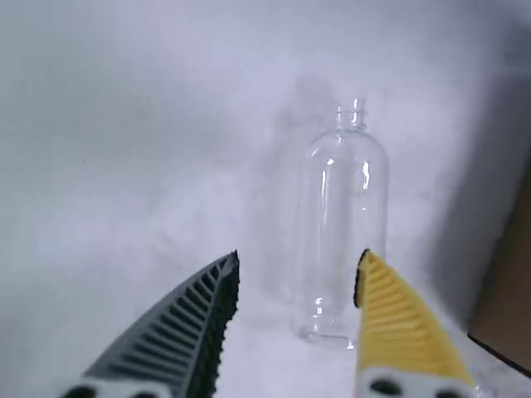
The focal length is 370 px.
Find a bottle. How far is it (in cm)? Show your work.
Pixel: (342, 211)
Opposite edges: (332, 347), (349, 111)
Apparent size = sqrt((349 - 332)**2 + (347 - 111)**2) = 237 px
True size ~ 12.5 cm
Distance from the camera = focal length * true size / apparent size = 370 * 12.5 / 237 = 19.5 cm
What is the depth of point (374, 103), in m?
0.200
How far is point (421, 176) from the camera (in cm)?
20.2
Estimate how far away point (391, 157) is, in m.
0.201
